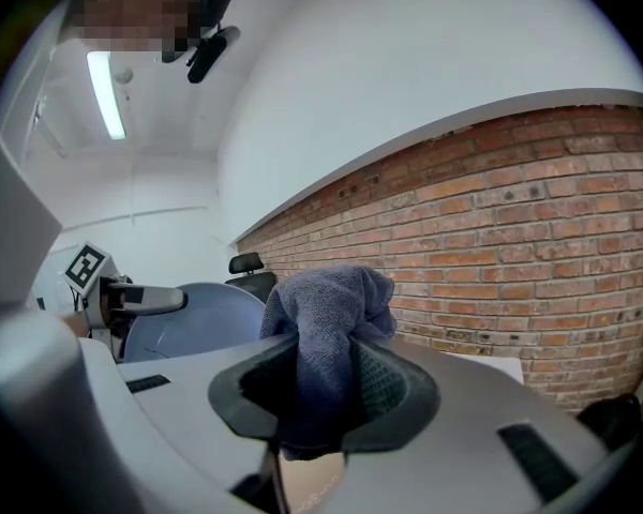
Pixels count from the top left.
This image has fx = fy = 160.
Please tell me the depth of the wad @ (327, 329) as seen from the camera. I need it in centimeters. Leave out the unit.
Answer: 8.5
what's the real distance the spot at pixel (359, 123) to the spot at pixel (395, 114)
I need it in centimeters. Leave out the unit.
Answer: 15.8
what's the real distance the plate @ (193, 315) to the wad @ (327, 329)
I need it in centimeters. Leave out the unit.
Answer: 25.1
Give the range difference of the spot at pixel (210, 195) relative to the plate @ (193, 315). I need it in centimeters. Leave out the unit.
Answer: 260.0
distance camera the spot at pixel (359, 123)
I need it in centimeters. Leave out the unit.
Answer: 52.5
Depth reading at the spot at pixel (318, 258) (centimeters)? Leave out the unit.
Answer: 111.3
